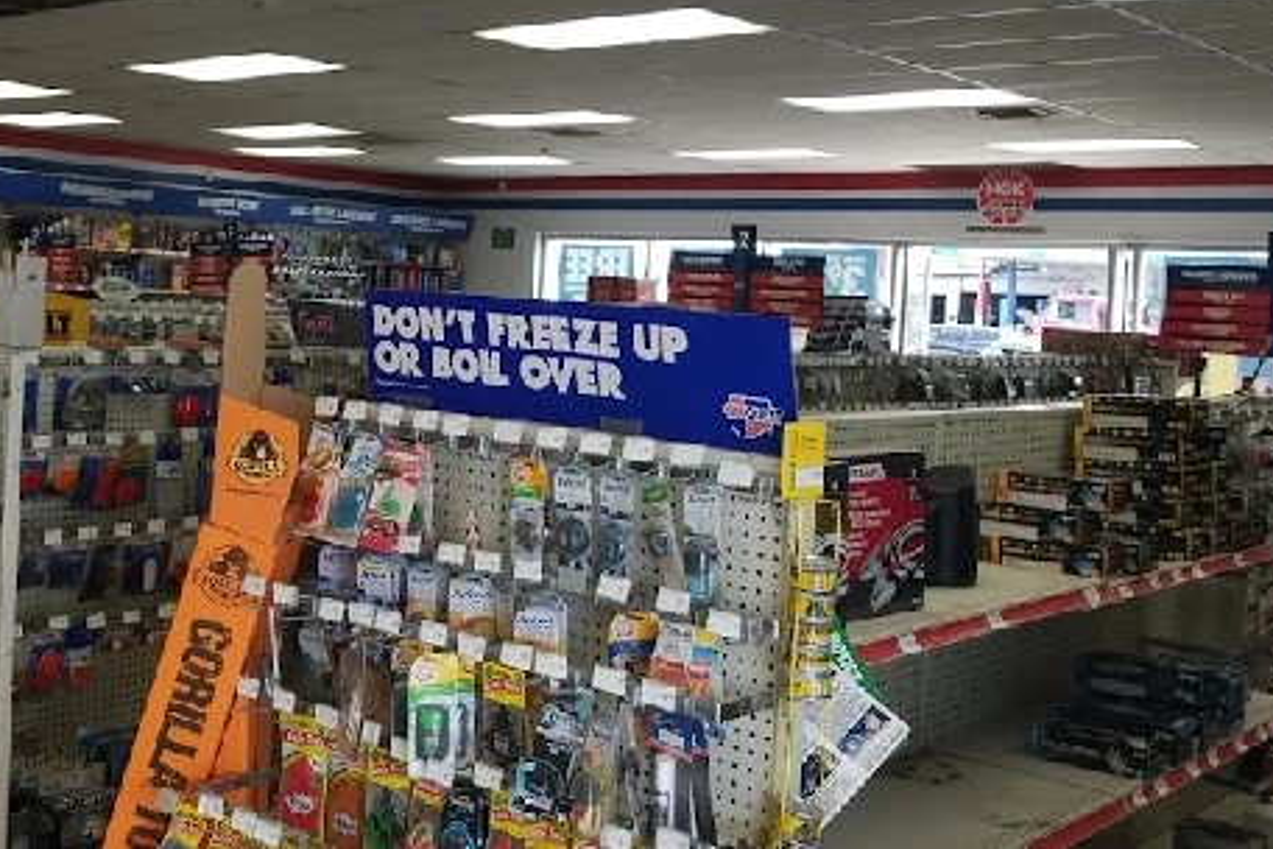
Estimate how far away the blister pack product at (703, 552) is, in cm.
283.6
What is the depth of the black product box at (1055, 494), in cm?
415.6
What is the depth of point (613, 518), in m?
2.951
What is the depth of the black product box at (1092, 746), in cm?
411.1
